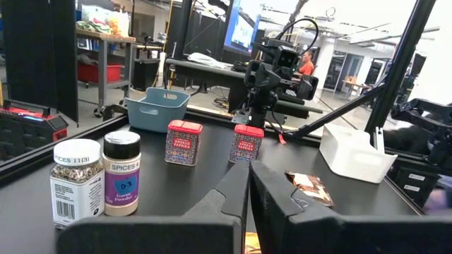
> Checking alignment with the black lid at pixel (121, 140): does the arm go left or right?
Left
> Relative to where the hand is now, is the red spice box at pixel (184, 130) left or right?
Left
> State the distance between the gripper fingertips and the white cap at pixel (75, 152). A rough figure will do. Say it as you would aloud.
Nine inches
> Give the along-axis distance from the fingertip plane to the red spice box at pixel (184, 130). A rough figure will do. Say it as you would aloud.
Thirteen inches
